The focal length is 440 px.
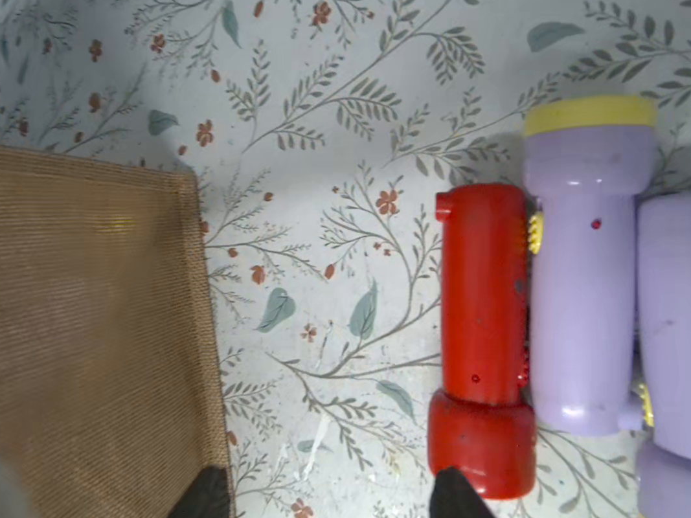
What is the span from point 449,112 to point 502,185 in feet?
0.179

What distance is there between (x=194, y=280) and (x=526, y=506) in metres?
0.229

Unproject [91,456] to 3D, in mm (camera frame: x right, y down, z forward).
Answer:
(-127, 92, 218)

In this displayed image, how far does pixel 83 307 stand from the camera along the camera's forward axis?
22.5 cm

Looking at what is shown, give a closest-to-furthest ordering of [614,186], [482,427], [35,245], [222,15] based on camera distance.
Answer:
[614,186] → [482,427] → [35,245] → [222,15]

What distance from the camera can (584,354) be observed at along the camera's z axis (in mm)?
169

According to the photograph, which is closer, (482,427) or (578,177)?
(578,177)

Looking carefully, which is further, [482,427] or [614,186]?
[482,427]

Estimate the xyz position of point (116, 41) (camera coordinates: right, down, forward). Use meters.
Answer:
(-0.181, -0.160, 0.335)

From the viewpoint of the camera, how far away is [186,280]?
0.295 meters

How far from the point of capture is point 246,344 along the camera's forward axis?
286 mm

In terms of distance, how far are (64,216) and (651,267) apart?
0.266 m

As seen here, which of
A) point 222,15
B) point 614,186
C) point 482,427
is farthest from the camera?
point 222,15

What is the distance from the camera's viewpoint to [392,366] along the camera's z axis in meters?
0.241

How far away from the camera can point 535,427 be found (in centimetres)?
18.6

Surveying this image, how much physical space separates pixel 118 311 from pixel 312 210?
12.2cm

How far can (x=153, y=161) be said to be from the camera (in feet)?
1.051

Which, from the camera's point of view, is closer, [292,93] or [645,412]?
[645,412]

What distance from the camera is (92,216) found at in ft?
0.777

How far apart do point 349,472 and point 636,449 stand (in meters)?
0.143

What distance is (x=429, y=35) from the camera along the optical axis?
226mm

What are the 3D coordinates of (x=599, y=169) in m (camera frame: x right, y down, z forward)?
(0.090, -0.030, 0.157)

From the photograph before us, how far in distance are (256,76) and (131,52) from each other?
12.6cm
